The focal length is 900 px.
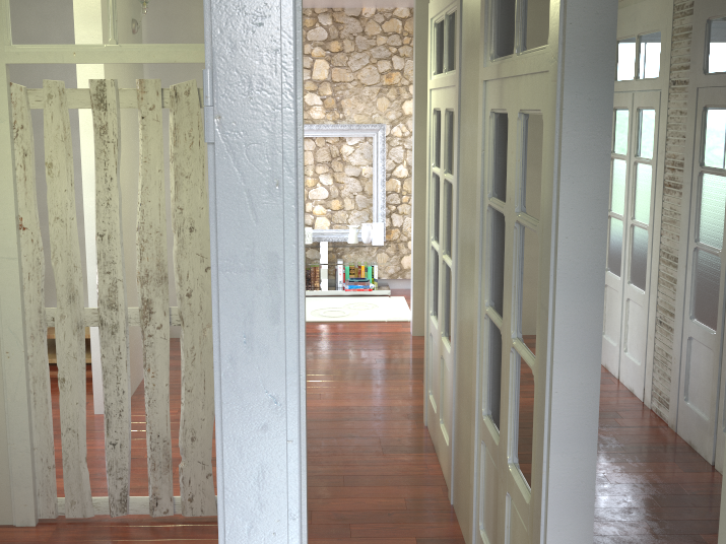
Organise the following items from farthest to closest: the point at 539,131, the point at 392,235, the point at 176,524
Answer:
the point at 392,235 > the point at 539,131 > the point at 176,524

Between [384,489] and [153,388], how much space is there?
53.1 inches

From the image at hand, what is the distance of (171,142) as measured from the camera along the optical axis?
13.3ft

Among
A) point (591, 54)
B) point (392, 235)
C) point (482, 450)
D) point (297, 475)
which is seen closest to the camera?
point (297, 475)

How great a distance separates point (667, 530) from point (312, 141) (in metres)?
6.19

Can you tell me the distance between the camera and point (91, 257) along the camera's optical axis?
5676 mm

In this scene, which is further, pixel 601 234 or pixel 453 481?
pixel 453 481

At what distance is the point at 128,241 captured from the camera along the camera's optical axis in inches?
242

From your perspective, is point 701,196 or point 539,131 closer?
point 701,196

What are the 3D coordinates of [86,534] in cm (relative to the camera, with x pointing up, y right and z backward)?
(-124, -130, -422)

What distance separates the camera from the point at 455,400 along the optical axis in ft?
14.6

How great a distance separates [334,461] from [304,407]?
3.88 meters

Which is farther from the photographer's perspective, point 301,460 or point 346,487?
point 346,487

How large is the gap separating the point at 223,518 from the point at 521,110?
6.51ft

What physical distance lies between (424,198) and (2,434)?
4.36 m

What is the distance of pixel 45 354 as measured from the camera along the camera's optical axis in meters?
4.20

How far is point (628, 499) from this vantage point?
4.65 metres

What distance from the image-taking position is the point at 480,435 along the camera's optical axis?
376 cm

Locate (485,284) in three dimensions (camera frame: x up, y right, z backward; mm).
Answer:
(-51, 492, -3626)

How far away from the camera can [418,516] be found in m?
4.45

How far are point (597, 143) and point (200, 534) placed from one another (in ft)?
9.07

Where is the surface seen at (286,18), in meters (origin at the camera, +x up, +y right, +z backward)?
(0.35, -0.10, -1.22)

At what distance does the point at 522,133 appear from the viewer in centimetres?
300
